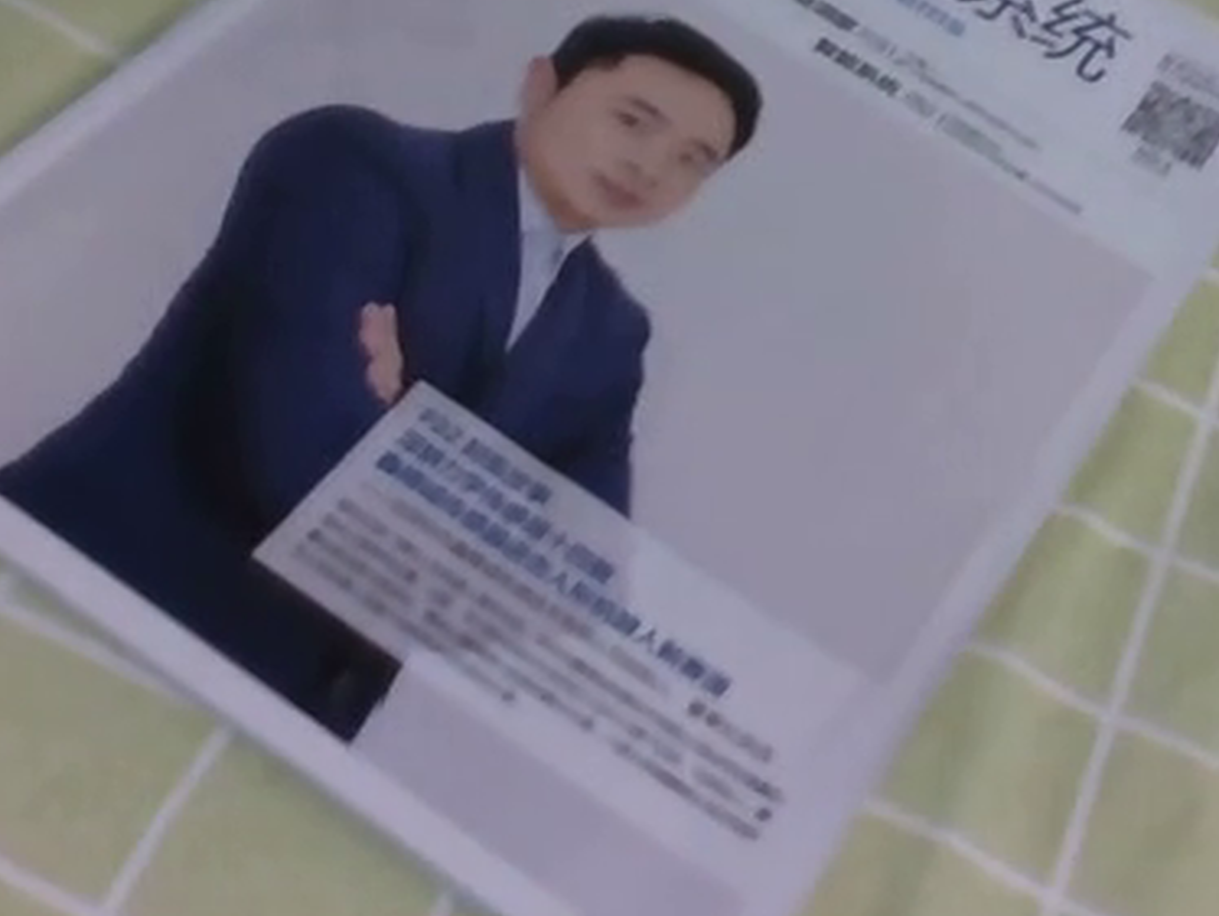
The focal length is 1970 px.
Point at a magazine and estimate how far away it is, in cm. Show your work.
Position in the image: (568, 330)
Opposite edges: (180, 23), (1004, 573)
Size in pixels = √((1004 - 180)² + (573 - 23)²) = 991 px
Physical size ≈ 21.4 cm
Distance from the camera = focal length · physical size / size in pixels = 1970 · 21.4 / 991 = 42.5 cm
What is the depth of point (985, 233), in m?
0.447
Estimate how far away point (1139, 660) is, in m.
0.391
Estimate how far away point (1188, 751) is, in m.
0.381
